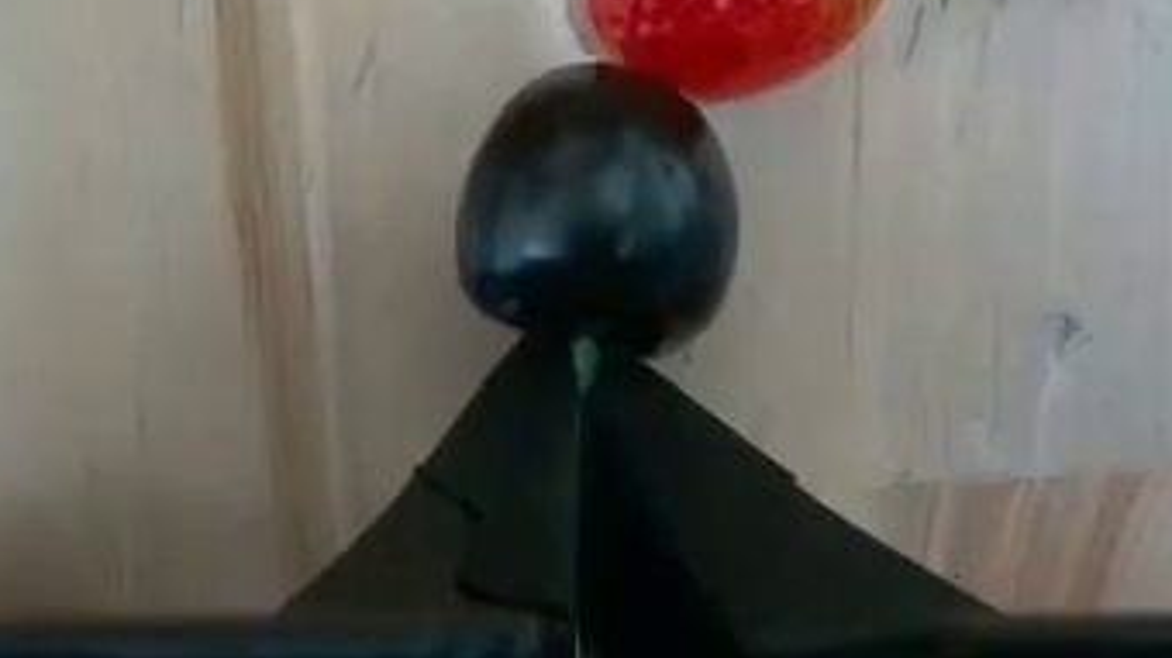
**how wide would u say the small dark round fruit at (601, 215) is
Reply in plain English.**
The small dark round fruit at (601, 215) has a width of 2.4 cm.

